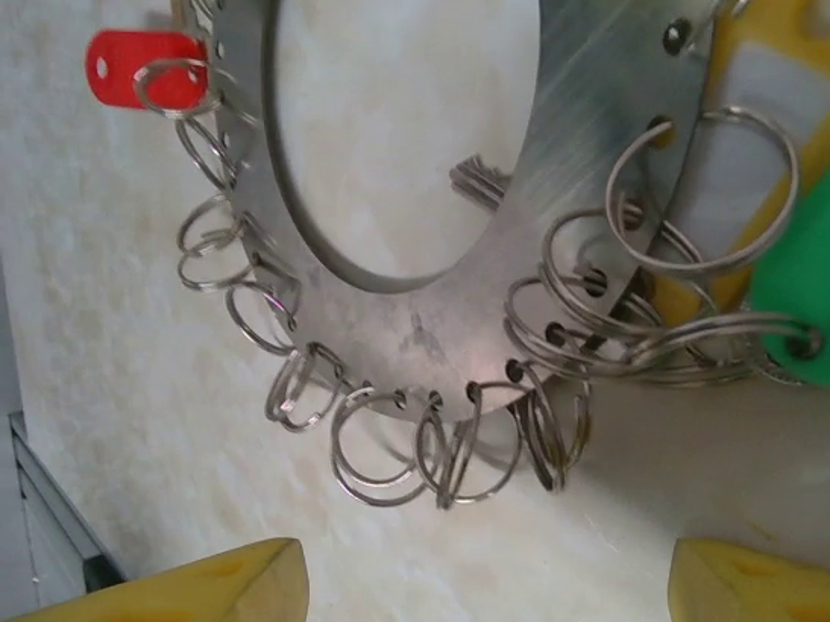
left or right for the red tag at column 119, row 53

I'm going with left.

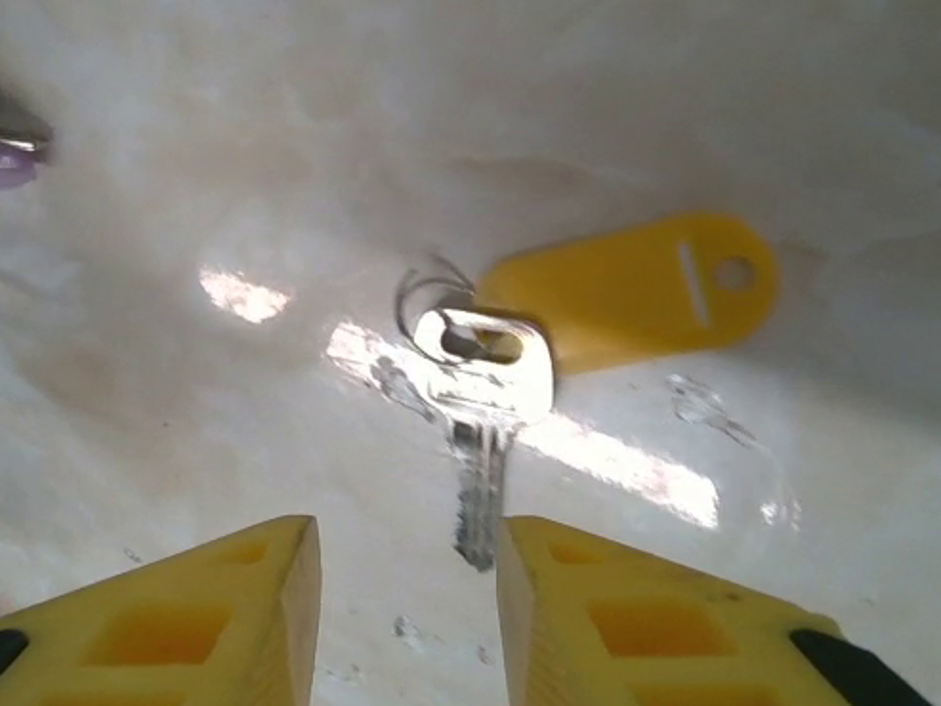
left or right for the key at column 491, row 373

I'm going with right.

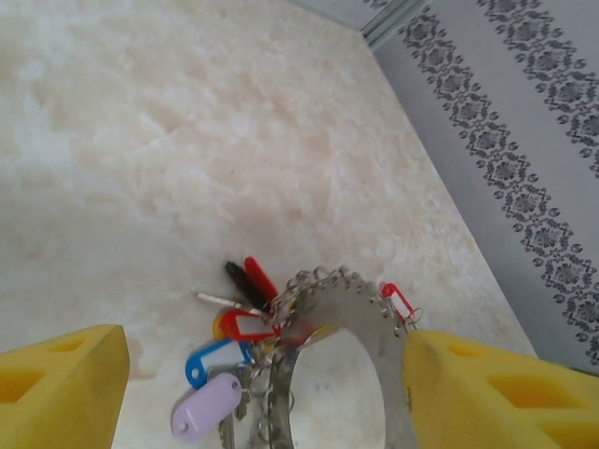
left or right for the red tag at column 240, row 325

I'm going with left.

